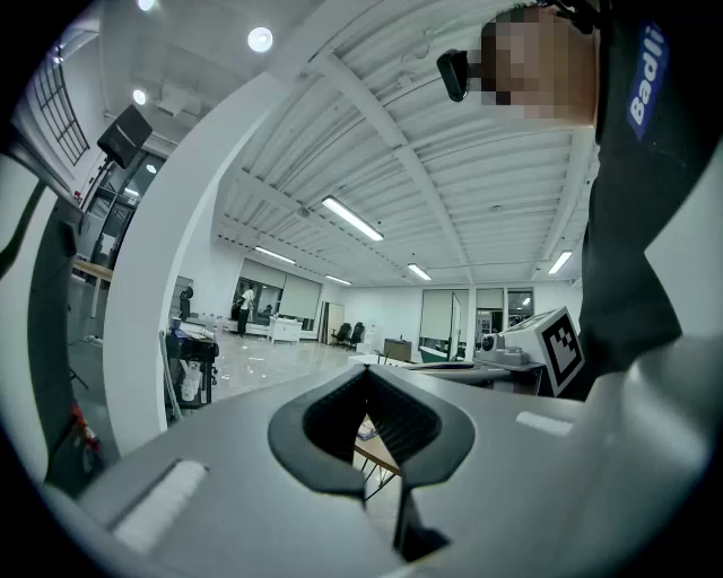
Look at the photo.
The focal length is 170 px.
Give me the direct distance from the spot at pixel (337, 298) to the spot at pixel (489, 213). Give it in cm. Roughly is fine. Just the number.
476
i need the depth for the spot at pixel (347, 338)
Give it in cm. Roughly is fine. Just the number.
533
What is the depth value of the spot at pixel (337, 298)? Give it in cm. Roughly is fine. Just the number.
563
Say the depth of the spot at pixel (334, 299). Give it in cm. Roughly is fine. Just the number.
559
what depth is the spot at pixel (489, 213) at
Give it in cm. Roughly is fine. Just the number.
205
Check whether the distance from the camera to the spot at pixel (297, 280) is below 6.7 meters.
yes
